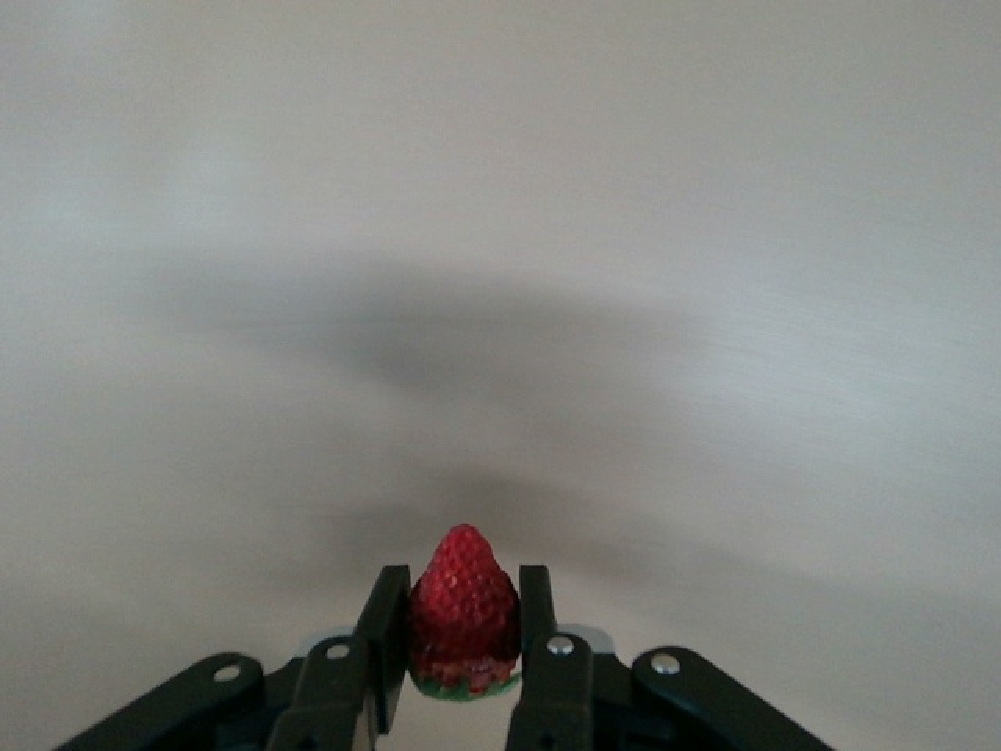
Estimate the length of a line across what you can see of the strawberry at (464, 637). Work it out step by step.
True size ≈ 4.1 cm
Edge pixels: (464, 524), (464, 700)
Apparent size = 700 − 524 = 176 px
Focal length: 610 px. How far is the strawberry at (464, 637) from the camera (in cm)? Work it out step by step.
Distance from the camera = focal length × true size ÷ apparent size = 610 × 4.1 ÷ 176 = 14.2 cm
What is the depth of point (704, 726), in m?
0.093
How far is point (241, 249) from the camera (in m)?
0.242
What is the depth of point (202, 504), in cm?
25.1
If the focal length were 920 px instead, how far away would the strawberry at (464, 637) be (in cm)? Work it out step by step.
Distance from the camera = focal length × true size ÷ apparent size = 920 × 4.1 ÷ 176 = 21.4 cm
